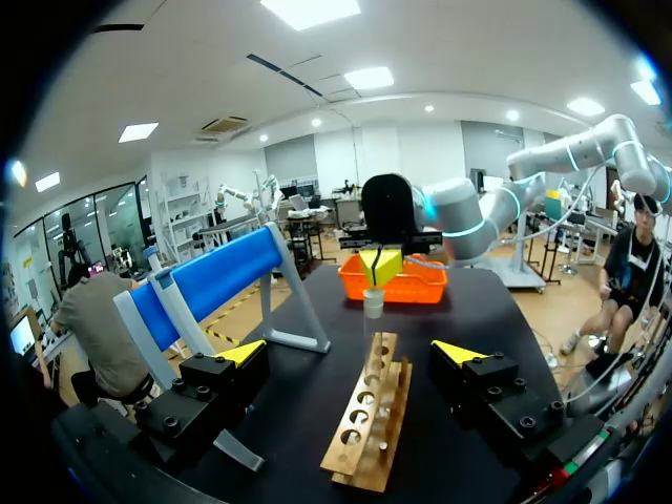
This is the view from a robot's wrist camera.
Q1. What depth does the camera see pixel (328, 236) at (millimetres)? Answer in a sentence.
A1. Relative to the camera, pixel (328, 236) sits at a depth of 4533 mm.

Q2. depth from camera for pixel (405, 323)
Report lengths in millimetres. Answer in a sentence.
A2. The camera sees pixel (405, 323) at a depth of 505 mm.

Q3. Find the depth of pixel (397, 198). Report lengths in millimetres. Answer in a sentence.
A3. Along the camera's viewing axis, pixel (397, 198) is 276 mm out.

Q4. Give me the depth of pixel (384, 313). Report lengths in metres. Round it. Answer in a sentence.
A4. From the viewpoint of this photo, pixel (384, 313) is 0.56 m away.

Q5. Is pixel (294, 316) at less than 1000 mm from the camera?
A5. yes

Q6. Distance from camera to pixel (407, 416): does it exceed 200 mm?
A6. yes

